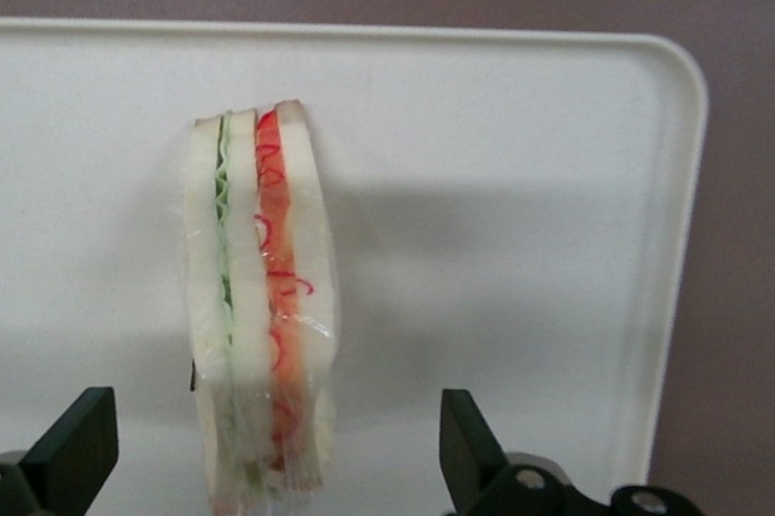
Question: Would the tray seen at (505, 229) remain out ahead of the end effector after it moves 4.8 centimeters forward? Yes or no?
Answer: Yes.

Question: Which way is the tray seen at (505, 229) from the fingertips, left or right, and how far? Round it. Reply in plain English.
Answer: Probably 10 centimeters to the right.

Question: Report the depth value at the sandwich seen at (260, 314). Round it. Reply in plain English.
Answer: Maybe 18 centimeters.

